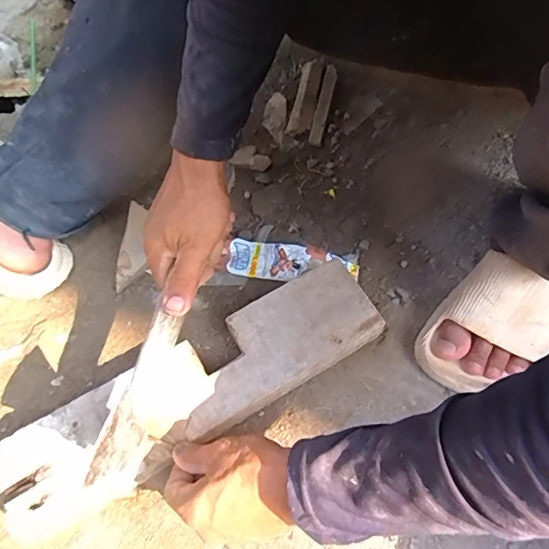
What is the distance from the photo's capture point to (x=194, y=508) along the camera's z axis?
0.36 metres

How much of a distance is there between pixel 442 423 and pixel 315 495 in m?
0.10

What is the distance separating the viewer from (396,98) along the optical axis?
651 mm

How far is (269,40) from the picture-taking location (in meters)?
0.39

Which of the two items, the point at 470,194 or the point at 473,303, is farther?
the point at 470,194

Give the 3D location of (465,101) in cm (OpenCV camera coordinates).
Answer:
(26.5, -24.0, 63.0)

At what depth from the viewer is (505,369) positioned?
18.77 inches

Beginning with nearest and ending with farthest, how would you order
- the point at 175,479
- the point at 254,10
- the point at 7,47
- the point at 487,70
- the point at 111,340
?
the point at 254,10
the point at 175,479
the point at 487,70
the point at 111,340
the point at 7,47

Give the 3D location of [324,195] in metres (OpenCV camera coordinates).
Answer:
(0.069, -0.109, 0.642)

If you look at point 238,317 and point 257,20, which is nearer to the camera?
point 257,20

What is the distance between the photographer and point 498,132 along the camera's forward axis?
61.9 cm

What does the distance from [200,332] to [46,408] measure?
0.18 metres

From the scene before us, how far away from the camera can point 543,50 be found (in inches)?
17.47

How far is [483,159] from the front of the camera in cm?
61.4

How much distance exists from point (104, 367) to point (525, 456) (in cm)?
43.3

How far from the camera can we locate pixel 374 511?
0.992ft

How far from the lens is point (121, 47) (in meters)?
0.47

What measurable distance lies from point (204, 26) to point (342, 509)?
1.215 ft

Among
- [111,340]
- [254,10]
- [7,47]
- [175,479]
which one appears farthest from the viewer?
[7,47]

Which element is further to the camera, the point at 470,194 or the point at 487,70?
the point at 470,194

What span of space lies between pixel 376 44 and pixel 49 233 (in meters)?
0.42

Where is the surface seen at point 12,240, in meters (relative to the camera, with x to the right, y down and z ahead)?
(-0.303, -0.040, 0.553)

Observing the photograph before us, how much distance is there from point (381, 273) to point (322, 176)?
0.17 meters
